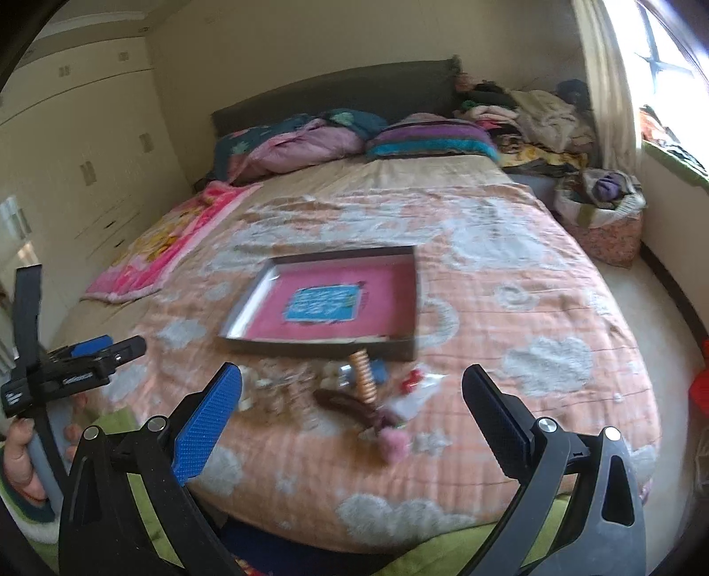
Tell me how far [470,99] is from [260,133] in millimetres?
1384

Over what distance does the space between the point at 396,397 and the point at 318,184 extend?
0.995 metres

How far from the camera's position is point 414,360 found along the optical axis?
1.128 feet

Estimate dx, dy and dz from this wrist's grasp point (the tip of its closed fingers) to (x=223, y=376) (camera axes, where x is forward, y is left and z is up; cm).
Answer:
(-3.2, 5.3, 0.2)

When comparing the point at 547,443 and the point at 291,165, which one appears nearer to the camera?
the point at 547,443

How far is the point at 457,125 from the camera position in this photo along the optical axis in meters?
1.089

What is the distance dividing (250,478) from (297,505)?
0.070 metres

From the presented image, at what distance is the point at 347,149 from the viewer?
1.331m

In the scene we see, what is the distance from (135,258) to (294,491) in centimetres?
114.3

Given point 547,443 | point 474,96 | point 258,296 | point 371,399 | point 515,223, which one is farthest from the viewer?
point 474,96

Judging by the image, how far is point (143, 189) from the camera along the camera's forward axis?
194.8cm

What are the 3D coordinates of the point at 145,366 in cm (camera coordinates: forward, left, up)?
(42.4, 42.7, -15.5)

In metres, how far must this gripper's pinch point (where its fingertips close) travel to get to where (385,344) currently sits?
0.206

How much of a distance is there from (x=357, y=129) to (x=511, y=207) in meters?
0.992

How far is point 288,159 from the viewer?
1.331m

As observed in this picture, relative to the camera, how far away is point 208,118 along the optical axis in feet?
6.690

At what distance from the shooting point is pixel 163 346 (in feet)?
1.486

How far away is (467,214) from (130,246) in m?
1.650

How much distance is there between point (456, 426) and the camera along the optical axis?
10.40 inches

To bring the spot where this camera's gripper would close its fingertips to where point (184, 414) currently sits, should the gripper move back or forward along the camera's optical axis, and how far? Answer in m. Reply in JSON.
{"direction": "back", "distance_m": 0.057}

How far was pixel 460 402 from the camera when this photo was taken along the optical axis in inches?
11.22

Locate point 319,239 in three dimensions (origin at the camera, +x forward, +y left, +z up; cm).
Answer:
(66.5, 8.3, 12.8)

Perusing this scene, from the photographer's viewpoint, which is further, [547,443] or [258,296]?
[258,296]

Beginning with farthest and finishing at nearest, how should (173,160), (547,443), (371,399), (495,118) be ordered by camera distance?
1. (173,160)
2. (495,118)
3. (371,399)
4. (547,443)

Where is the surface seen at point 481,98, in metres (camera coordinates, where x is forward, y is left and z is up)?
(1.304, -0.850, 1.265)

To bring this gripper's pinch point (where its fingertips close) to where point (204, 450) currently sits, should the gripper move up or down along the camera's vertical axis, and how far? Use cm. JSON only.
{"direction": "down", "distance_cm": 1.9}
